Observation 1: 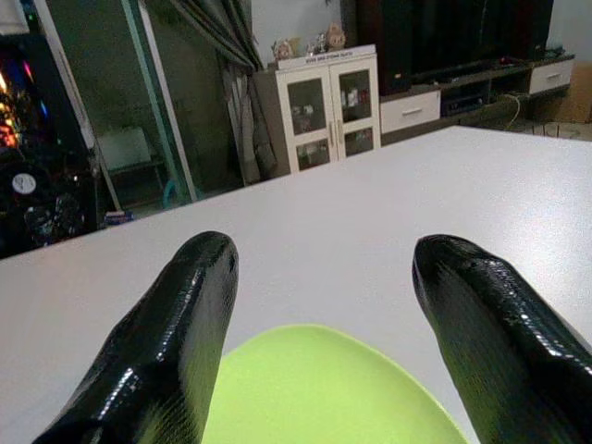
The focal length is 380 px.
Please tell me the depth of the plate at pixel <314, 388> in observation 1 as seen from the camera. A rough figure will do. Around 0.26 metres.
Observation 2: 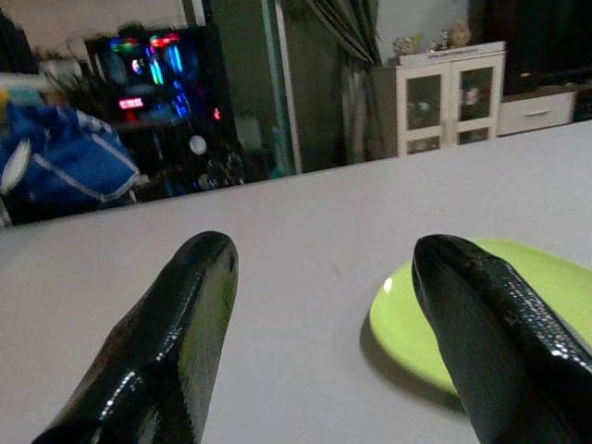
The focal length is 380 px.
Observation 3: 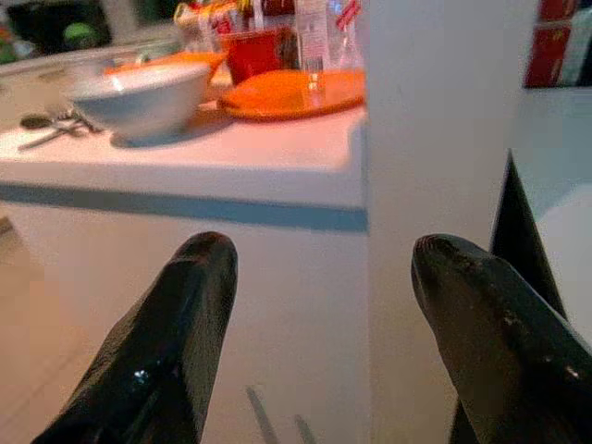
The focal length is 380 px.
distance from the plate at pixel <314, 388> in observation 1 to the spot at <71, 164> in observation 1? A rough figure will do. Around 1.00 metres.
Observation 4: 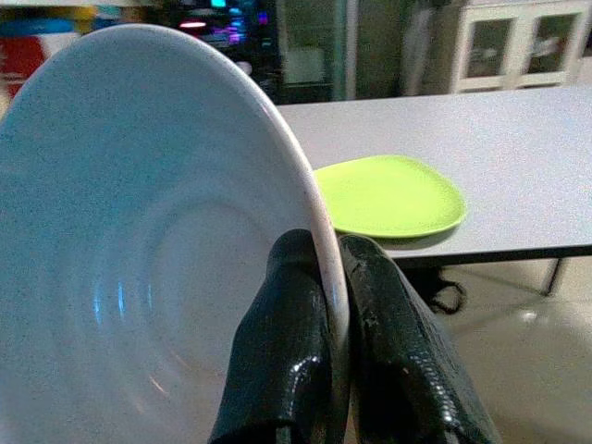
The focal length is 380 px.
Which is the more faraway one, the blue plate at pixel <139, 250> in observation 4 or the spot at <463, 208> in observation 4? The spot at <463, 208> in observation 4.
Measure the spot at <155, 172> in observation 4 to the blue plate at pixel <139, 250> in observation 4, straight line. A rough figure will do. Around 0.03 metres.
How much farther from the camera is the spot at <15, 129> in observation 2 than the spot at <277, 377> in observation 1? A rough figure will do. 0.51 metres.
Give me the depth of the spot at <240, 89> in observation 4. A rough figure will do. Around 0.07 metres.
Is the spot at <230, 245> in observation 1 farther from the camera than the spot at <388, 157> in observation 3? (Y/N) N.
